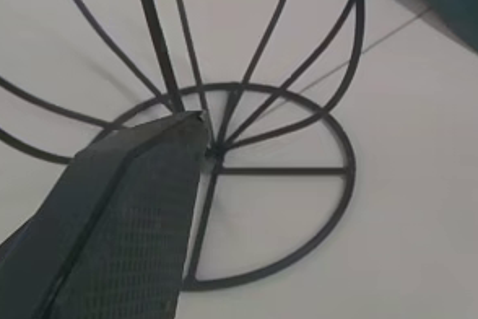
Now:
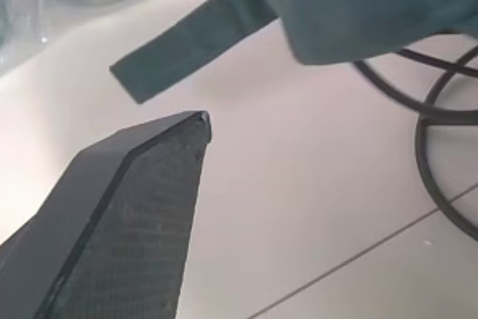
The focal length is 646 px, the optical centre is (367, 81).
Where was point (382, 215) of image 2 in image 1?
hidden
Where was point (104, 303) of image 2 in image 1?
on the gripper
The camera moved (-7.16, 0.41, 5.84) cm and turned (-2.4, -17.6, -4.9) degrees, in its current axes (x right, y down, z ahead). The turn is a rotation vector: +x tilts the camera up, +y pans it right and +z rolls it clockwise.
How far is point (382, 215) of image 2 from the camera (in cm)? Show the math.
In image 1: hidden, so can't triangulate
Depth ≈ 22.7 cm
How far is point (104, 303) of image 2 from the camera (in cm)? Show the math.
In image 1: it moves with the camera, so can't triangulate
Depth ≈ 6.6 cm
